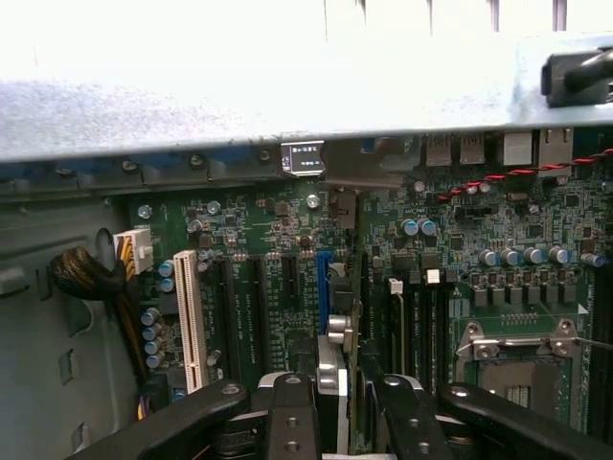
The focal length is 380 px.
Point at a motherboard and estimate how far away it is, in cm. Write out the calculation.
Location: (465, 283)
Endpoints: (139, 280), (593, 280)
Size in pixels = 593 − 139 = 454 px
Actual size ≈ 27.4 cm
Depth = focal length × actual size / size in pixels = 380 × 27.4 / 454 = 22.9 cm
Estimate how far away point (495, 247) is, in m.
0.222
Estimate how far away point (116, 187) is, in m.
0.114
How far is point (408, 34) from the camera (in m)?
0.221
